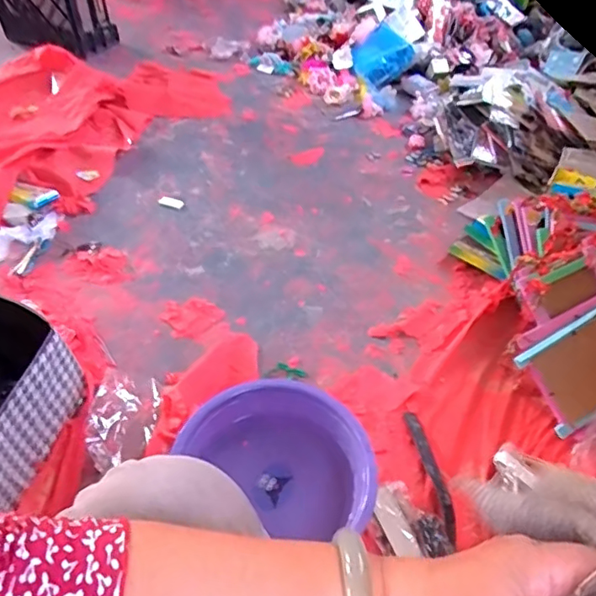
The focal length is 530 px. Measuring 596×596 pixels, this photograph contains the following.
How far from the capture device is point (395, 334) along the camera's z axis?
1.063 meters

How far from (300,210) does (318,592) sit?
44.23 inches

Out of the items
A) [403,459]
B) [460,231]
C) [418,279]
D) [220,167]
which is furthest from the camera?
[220,167]

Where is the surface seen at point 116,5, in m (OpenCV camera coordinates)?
(-0.729, -1.176, 2.136)

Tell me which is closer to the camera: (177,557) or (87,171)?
(177,557)

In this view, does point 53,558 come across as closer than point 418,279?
Yes

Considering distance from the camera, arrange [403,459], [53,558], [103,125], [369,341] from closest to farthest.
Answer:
[53,558] → [403,459] → [369,341] → [103,125]

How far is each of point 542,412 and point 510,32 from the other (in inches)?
62.49

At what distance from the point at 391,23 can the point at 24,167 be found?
124.5 centimetres

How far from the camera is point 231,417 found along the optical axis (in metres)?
0.844

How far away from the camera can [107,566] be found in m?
0.263

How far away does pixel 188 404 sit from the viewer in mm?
913

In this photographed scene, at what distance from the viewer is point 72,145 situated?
155.3 centimetres

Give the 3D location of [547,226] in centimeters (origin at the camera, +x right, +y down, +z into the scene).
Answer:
(49.9, -14.4, 106.2)

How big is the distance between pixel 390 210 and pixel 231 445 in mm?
744

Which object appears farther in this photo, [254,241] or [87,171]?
[87,171]

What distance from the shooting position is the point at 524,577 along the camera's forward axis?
0.839 feet

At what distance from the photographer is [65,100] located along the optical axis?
1634 millimetres

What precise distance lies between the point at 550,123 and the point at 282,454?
43.27 inches

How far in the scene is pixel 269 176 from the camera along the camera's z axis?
1.428 meters

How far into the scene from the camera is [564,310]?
0.930m

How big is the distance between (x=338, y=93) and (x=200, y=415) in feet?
3.914

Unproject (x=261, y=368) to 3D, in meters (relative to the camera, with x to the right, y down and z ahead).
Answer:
(-0.068, 0.130, 0.983)
